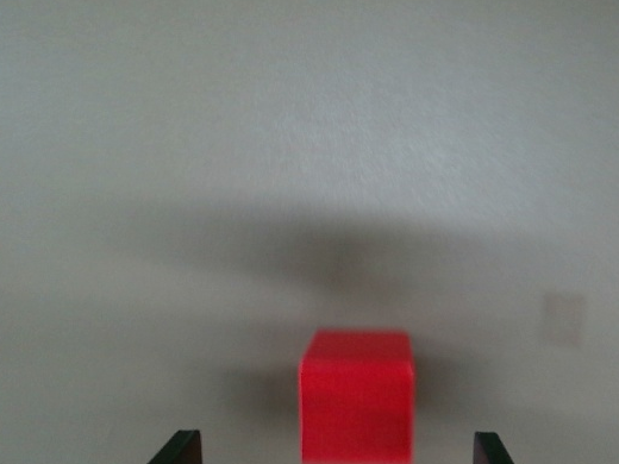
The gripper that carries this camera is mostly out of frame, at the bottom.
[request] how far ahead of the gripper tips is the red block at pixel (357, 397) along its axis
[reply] 22 millimeters.
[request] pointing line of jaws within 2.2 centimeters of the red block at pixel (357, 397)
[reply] Yes.
